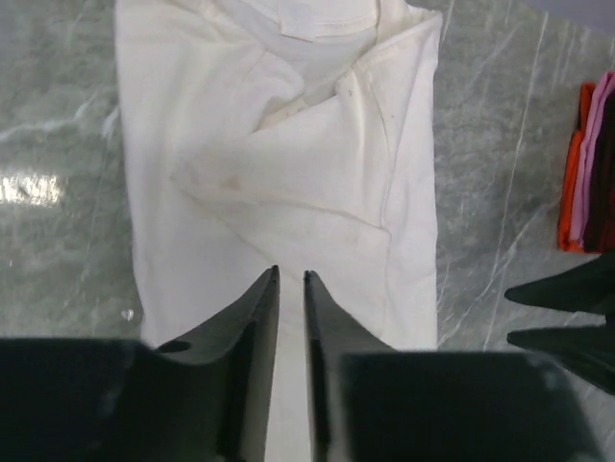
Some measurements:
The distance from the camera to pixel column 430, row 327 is 37.5 centimeters.
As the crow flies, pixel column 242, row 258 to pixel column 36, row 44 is 17.2 centimeters.
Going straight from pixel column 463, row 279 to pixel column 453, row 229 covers 5.8 centimeters.
